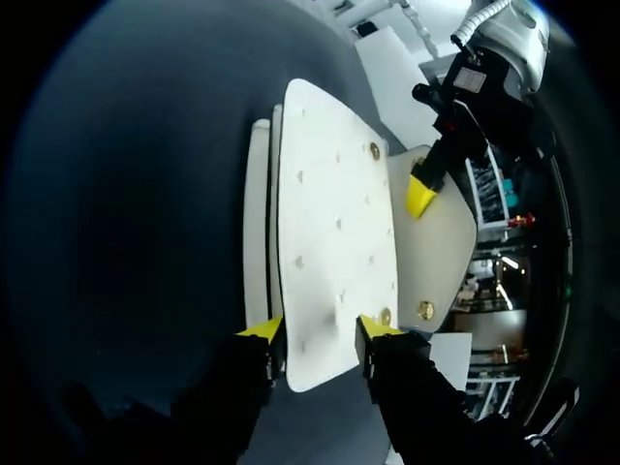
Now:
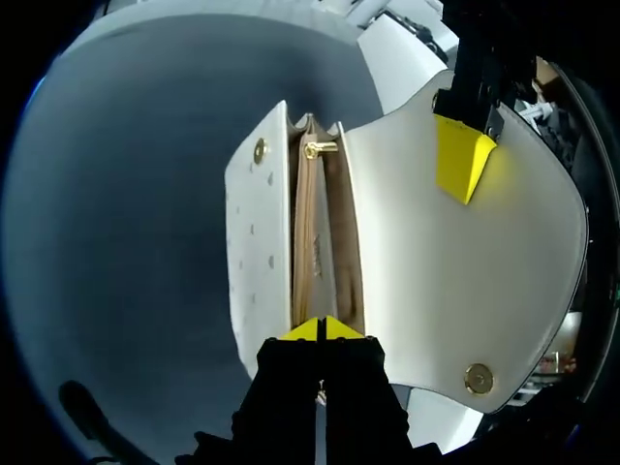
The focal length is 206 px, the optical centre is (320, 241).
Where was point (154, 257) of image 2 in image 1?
[162, 224]
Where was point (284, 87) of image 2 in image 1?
[313, 70]
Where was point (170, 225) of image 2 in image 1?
[193, 178]
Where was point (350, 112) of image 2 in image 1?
[359, 107]
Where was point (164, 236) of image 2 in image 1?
[181, 193]
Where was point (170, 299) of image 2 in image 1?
[189, 295]
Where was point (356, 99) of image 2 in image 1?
[362, 96]
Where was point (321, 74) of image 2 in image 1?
[336, 65]
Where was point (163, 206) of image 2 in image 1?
[183, 150]
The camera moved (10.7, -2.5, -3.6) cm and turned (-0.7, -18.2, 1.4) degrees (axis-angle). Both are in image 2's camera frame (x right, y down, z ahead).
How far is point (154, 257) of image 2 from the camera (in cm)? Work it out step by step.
Match in image 1: (162, 224)
Lens distortion: too large to triangulate
Estimated depth ≈ 15.7 cm
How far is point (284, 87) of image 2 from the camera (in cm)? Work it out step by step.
Match in image 1: (313, 70)
Lens distortion: too large to triangulate
Estimated depth ≈ 25.3 cm
